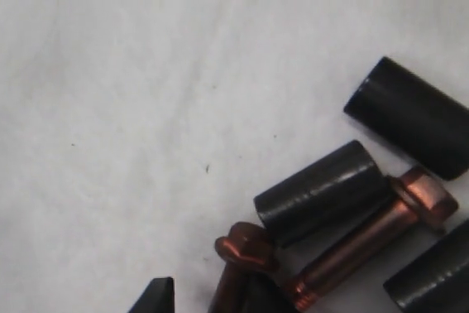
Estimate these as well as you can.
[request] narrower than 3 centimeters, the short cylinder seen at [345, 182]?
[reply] Yep
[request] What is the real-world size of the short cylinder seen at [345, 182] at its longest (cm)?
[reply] 3.3
